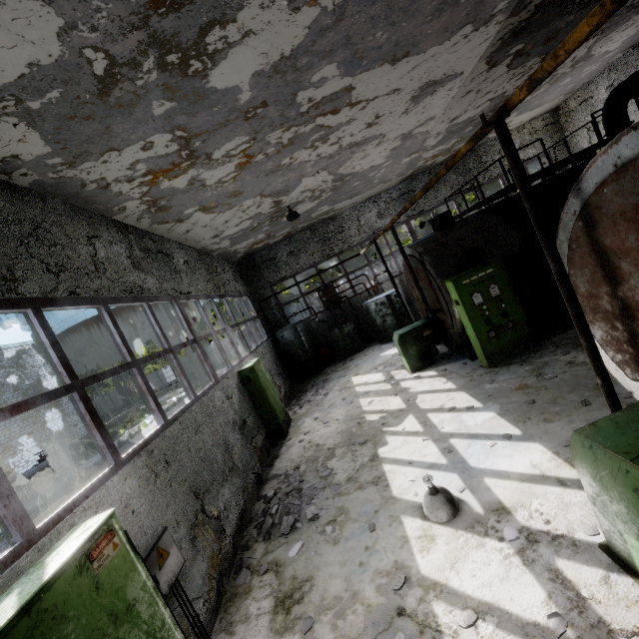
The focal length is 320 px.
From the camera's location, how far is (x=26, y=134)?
3965 mm

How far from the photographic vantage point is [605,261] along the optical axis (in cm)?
353

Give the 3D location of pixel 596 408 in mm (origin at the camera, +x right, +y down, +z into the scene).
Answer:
(4444, 1433, 5125)

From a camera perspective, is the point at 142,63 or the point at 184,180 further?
the point at 184,180

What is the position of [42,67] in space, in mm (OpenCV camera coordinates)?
(-2869, -2611, 3309)

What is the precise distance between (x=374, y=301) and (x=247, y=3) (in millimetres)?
12389

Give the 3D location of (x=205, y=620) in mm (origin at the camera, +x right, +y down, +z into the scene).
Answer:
(-1564, 4118, 4371)

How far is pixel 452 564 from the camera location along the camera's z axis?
3787 millimetres

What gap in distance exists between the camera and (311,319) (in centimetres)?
1716

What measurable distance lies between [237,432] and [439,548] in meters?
5.23

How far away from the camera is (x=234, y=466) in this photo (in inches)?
275

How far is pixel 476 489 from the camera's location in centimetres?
468

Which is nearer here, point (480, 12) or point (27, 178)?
point (27, 178)

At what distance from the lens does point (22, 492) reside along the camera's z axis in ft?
69.2

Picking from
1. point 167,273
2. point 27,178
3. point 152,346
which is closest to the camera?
point 27,178

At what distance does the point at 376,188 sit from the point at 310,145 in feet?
27.1

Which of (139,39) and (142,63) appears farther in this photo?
(142,63)

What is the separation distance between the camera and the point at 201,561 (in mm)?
4793

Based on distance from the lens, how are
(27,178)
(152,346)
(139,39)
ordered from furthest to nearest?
(152,346), (27,178), (139,39)

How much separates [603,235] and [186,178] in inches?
273

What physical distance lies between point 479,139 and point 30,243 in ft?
20.2

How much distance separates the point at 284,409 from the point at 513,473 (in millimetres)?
7595

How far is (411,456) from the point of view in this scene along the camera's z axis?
611 centimetres
